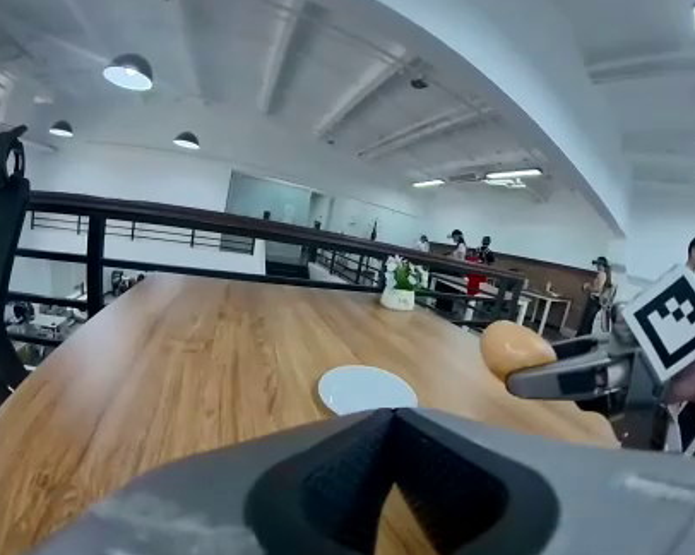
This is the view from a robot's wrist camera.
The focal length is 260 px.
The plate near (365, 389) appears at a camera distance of 0.38m.
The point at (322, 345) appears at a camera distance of 0.54m.
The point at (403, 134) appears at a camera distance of 4.52m.
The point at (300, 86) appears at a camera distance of 4.06m.
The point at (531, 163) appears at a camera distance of 3.72m.
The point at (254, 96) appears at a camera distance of 4.54m.
